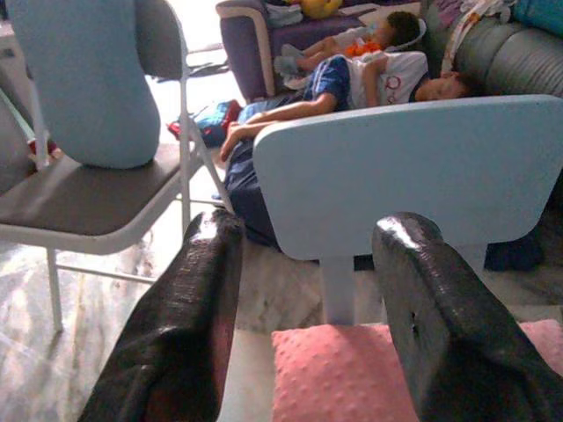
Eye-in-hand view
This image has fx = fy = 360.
Operator: From where this photo was taken, how far away is pixel (325, 68)?
a: 110.3 cm
b: 53.3 cm
Robot: a
Operator: Is it pixel (415, 180) or pixel (354, 71) that's closer to the camera?
a: pixel (415, 180)
b: pixel (354, 71)
Robot: a
Operator: pixel (388, 368) vs pixel (28, 61), which is further away
a: pixel (388, 368)
b: pixel (28, 61)
Robot: b
Operator: Depth to pixel (83, 239), please.
a: 61.7 cm
b: 35.3 cm
Robot: a
Operator: Depth to pixel (88, 38), please.
a: 139.6 cm
b: 63.5 cm
Robot: b
